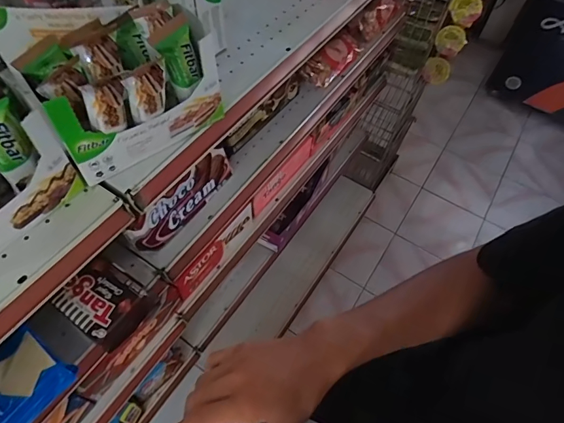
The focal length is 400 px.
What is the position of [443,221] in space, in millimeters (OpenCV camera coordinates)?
(722, 43, 1788)

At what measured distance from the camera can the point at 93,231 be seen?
428 millimetres

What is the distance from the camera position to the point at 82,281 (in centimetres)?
55.4

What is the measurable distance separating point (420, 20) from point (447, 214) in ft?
3.148

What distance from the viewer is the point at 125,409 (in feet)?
2.700

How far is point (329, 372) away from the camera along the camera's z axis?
1.238ft

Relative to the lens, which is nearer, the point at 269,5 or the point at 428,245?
the point at 269,5

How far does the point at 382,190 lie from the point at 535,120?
3.182ft

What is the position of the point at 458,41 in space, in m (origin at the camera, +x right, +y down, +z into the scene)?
(0.467, -0.449, 1.040)

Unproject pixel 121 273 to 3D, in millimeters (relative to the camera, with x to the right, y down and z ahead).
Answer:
(-224, 86, 565)

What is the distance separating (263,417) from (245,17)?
57.2cm

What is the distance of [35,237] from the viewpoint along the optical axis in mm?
413

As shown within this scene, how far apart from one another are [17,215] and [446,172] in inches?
72.59

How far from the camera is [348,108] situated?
1039 millimetres

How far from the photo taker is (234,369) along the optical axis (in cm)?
36.3

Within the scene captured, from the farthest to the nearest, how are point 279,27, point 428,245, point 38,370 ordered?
point 428,245 > point 279,27 > point 38,370

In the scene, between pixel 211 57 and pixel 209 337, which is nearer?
pixel 211 57

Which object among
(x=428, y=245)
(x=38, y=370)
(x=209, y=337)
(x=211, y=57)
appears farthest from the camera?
(x=428, y=245)

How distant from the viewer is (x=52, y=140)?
1.240ft

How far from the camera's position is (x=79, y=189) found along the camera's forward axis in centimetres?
44.0

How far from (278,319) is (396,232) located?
0.682 meters

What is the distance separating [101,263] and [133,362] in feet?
0.811

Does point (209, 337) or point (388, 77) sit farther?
point (388, 77)
